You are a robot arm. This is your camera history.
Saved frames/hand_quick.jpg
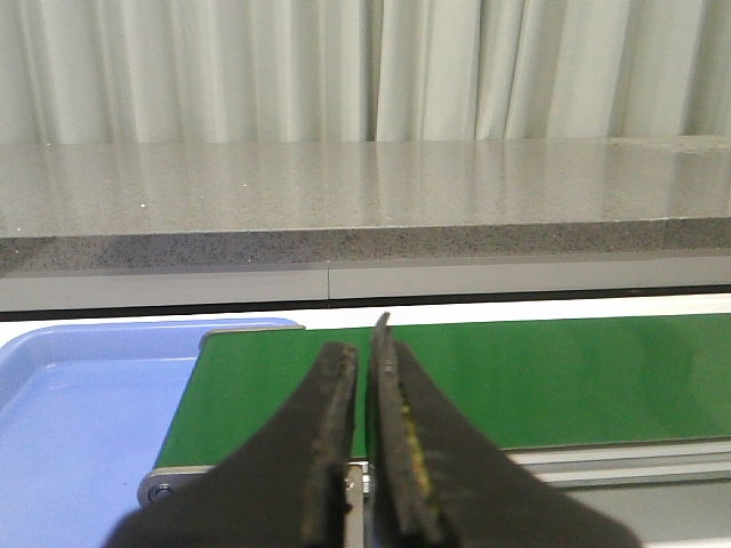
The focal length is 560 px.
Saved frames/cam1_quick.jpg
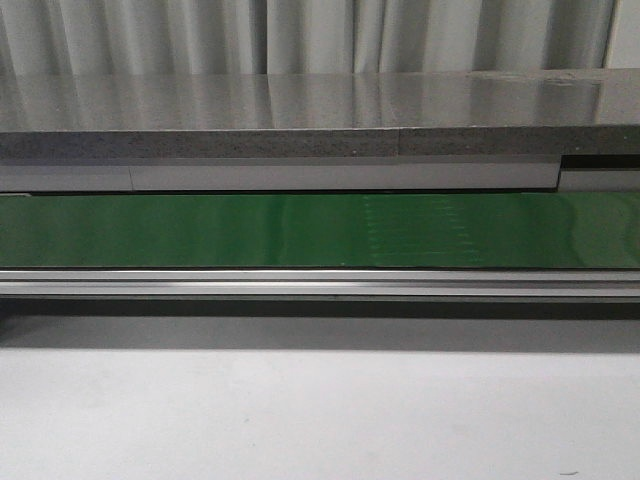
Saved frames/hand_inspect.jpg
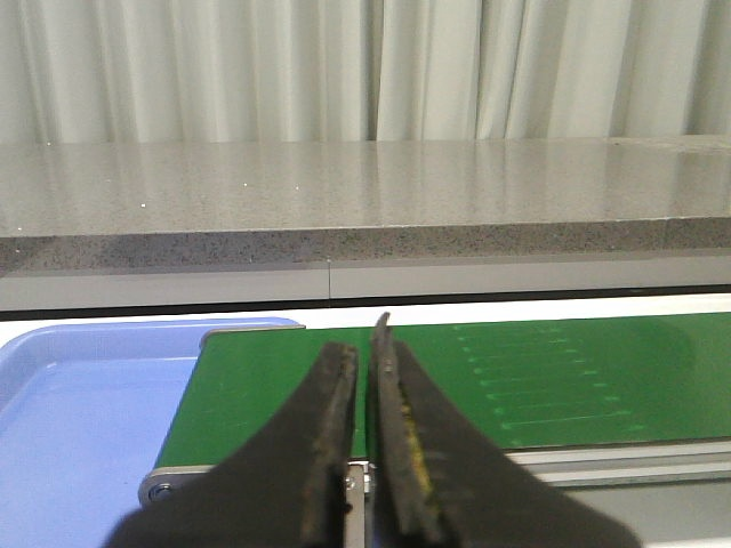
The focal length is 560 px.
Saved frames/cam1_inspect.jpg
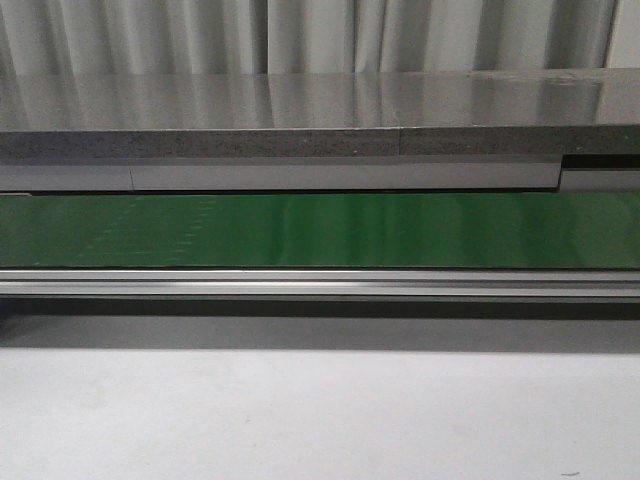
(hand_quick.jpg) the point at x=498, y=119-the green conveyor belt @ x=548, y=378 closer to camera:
The green conveyor belt @ x=548, y=378
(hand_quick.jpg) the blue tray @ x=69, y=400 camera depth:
46.3 cm
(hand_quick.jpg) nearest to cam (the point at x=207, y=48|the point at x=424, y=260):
The point at x=424, y=260
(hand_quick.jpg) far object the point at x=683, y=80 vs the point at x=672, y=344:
The point at x=683, y=80
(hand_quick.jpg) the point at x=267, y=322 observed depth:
53.4 cm
